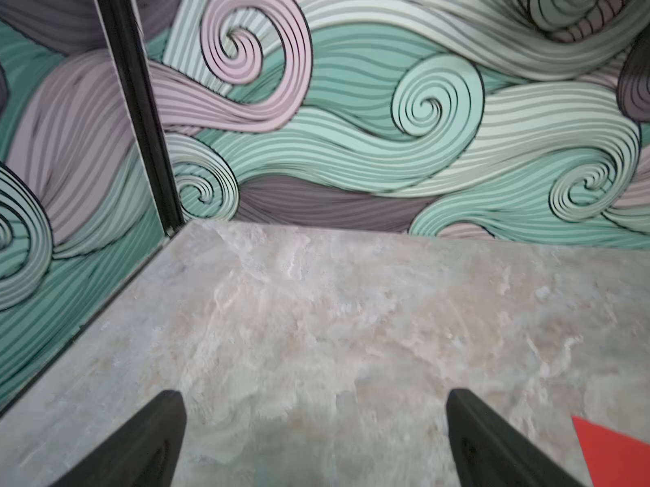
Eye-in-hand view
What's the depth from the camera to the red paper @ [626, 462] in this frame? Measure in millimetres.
211 mm.

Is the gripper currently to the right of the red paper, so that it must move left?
Nope.

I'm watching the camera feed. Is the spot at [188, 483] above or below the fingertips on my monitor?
Below.

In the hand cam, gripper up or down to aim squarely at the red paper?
Down.

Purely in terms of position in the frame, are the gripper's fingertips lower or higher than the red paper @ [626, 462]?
Higher.

